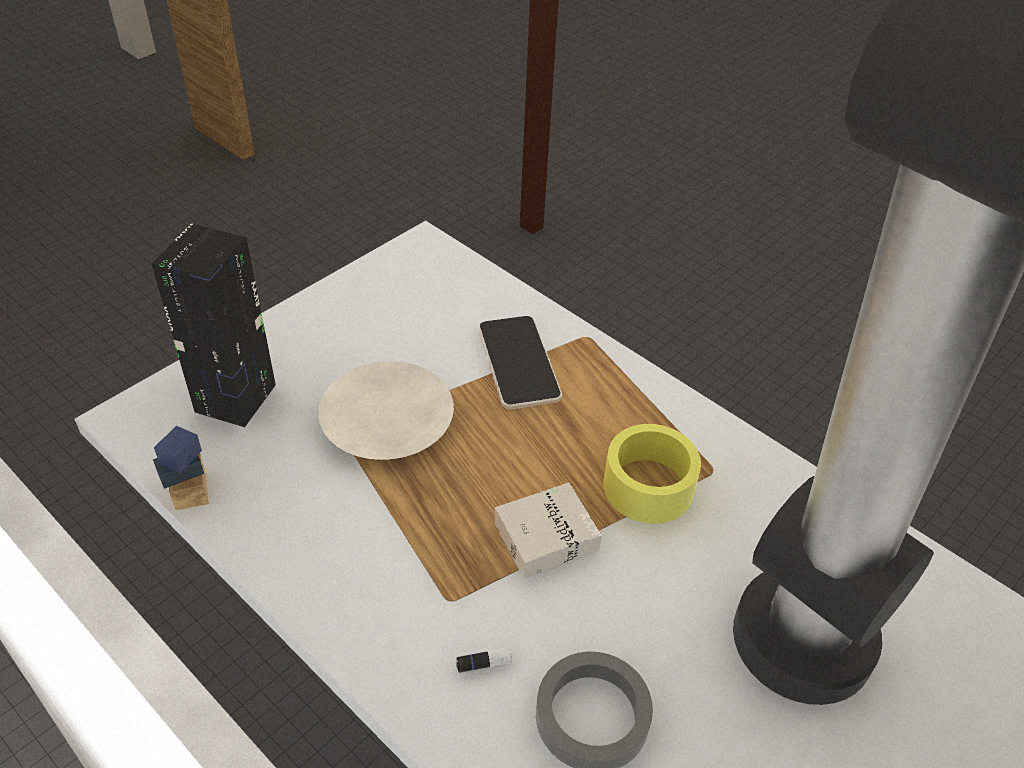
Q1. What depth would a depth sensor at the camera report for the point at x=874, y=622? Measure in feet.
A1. 2.6

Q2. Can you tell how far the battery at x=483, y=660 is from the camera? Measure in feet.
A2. 3.0

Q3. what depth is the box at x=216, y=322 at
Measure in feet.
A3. 3.3

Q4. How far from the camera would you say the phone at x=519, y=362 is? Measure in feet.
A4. 3.9

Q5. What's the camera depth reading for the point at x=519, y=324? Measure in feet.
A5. 4.0

